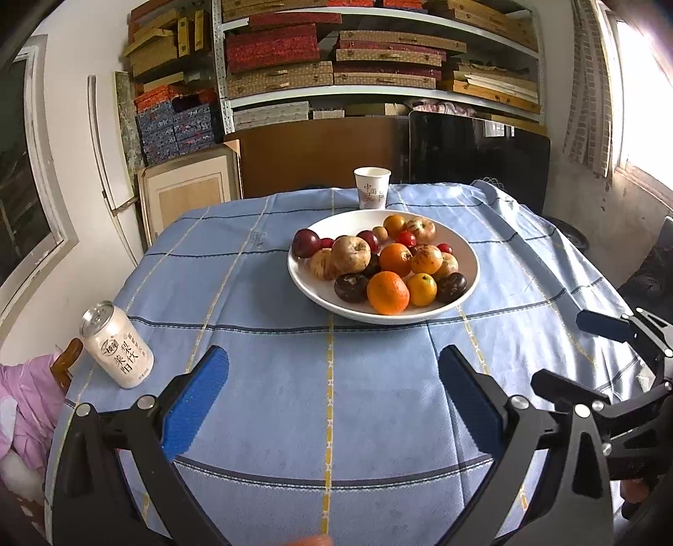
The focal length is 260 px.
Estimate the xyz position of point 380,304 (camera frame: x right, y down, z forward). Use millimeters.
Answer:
(48, 28, 258)

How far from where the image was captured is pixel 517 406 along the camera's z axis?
59 millimetres

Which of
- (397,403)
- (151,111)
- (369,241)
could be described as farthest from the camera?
(151,111)

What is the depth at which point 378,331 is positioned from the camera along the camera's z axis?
0.276 metres

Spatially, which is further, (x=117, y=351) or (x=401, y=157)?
(x=401, y=157)

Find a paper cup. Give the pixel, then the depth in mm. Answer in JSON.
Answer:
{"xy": [371, 188], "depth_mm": 477}

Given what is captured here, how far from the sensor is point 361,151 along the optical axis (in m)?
1.210

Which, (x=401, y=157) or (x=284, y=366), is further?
(x=401, y=157)

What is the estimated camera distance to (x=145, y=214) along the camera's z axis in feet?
3.871

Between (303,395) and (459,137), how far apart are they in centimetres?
135.1

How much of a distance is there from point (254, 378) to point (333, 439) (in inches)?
3.90

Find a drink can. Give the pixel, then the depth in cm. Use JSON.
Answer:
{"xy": [117, 345], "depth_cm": 18.6}

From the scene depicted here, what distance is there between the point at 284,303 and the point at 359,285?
97 mm

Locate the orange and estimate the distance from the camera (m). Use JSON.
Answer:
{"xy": [388, 293], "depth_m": 0.254}

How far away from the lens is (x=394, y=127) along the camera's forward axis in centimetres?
114.1

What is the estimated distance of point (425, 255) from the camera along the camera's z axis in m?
0.279

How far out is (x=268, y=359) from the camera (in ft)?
0.834

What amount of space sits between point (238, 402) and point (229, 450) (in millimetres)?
51

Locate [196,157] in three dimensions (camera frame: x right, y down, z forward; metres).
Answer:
(-0.719, -0.633, 1.127)

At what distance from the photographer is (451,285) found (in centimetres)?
26.9
